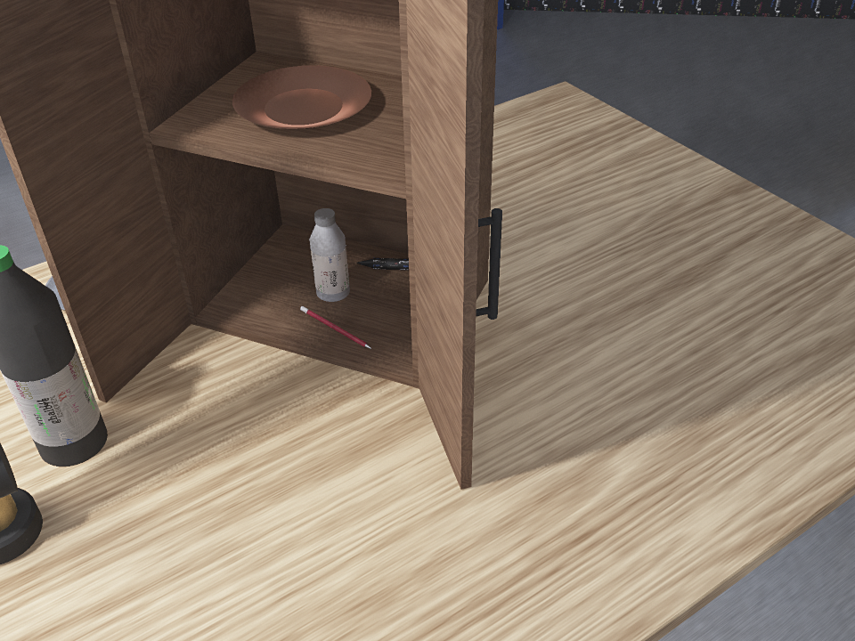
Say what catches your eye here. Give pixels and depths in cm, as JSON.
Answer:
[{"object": "bottle", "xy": [329, 257], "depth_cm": 129.8}, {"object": "plate", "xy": [302, 97], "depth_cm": 118.5}]

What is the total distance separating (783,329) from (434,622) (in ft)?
2.329

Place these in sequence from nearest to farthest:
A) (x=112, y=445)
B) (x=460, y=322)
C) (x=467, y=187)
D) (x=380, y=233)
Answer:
(x=467, y=187) < (x=460, y=322) < (x=112, y=445) < (x=380, y=233)

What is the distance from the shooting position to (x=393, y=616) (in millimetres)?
963

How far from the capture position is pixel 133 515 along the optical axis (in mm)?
1072

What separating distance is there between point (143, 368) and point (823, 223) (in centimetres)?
115.4

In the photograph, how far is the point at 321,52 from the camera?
49.88 inches

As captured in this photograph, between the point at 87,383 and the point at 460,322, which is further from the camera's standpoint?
the point at 87,383

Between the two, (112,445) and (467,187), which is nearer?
(467,187)

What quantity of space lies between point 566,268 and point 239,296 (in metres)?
0.530

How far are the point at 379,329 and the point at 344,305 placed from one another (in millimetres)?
81

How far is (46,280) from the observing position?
143.2 cm

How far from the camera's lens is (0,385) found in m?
1.248

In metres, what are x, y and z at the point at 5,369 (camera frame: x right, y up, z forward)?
(-0.494, -0.057, 1.023)

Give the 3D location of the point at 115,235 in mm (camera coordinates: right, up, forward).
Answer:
(-406, 111, 1136)

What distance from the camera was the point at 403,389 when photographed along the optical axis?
122.9cm

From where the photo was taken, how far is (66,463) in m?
1.129

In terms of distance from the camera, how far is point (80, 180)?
3.461 feet
